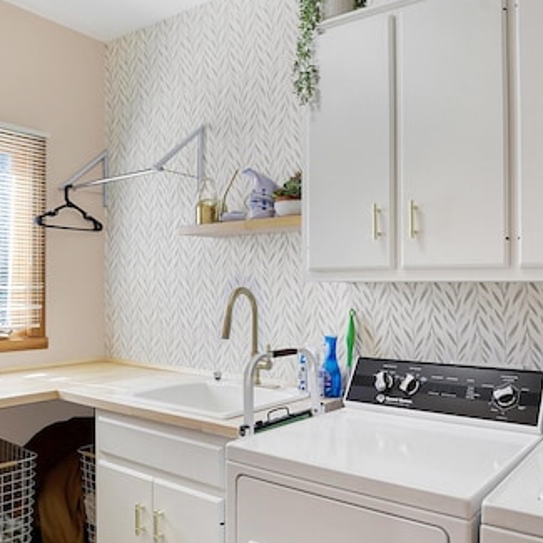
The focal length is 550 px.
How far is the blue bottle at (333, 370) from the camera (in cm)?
212.3
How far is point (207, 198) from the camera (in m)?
2.469
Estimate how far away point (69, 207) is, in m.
2.994
